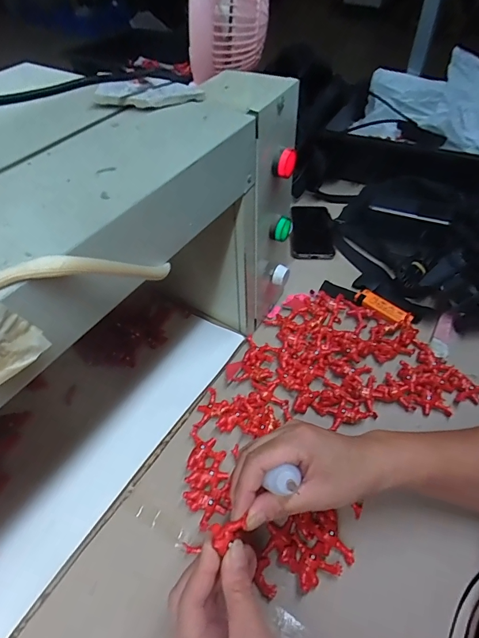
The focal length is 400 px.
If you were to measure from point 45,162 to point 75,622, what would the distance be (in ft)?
1.198

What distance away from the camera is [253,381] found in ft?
1.549

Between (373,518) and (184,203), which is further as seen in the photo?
(373,518)

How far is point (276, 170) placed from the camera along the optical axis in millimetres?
396

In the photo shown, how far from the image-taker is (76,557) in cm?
35.4

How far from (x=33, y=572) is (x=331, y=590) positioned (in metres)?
0.259

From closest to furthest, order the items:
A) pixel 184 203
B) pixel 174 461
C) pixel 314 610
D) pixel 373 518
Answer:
1. pixel 184 203
2. pixel 314 610
3. pixel 373 518
4. pixel 174 461

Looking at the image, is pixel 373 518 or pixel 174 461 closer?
pixel 373 518

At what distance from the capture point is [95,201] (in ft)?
0.827

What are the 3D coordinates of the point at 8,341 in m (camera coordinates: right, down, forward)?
(-0.120, 0.012, 0.207)

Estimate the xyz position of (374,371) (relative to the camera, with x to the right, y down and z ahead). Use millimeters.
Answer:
(167, 65, 492)

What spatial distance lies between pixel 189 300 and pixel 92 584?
0.325 m

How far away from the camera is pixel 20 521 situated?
37.3 centimetres

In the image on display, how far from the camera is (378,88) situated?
855 millimetres

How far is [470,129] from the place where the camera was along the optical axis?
2.712 ft

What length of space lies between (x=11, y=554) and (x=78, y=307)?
10.56 inches

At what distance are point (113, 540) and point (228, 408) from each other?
0.167m

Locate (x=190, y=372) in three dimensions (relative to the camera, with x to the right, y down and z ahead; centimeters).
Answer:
(-5.9, 6.4, 47.8)

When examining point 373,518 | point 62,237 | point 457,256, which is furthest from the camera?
point 457,256

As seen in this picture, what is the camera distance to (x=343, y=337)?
50.6cm

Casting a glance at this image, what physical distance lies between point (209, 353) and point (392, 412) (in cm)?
22.5

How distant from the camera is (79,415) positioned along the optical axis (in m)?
0.440

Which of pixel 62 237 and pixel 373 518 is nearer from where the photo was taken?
pixel 62 237
